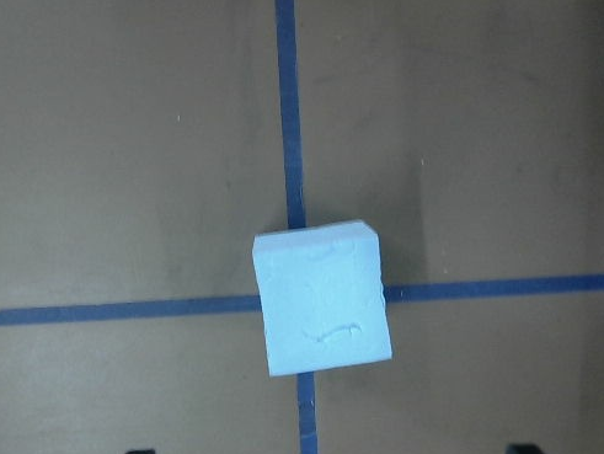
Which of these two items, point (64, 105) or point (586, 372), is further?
point (586, 372)

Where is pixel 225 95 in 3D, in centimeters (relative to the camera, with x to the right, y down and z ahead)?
(-4.1, -7.0, 30.7)

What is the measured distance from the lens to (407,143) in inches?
12.36

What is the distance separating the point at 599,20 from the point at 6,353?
1.227 ft

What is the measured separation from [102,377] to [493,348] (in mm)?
229

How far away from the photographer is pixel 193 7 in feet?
0.985

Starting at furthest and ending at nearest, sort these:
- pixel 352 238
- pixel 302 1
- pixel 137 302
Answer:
1. pixel 137 302
2. pixel 302 1
3. pixel 352 238

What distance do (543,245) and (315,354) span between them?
149 mm

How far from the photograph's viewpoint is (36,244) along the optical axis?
31.6 cm

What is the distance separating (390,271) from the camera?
325 millimetres

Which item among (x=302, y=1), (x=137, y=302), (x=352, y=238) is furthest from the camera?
(x=137, y=302)

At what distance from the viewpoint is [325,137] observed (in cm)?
31.2

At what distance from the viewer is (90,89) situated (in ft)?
0.999

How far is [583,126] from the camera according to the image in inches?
12.42

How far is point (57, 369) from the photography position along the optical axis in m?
0.327

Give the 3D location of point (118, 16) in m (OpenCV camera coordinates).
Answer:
(-0.095, -0.109, 0.300)

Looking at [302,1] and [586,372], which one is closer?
[302,1]

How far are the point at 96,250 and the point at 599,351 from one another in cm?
29.5

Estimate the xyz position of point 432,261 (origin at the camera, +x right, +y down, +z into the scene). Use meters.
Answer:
(0.073, 0.020, 0.324)

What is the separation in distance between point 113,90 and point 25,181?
2.77 inches

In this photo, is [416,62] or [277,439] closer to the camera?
[416,62]

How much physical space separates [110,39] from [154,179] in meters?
0.075

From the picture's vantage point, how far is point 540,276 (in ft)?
1.074
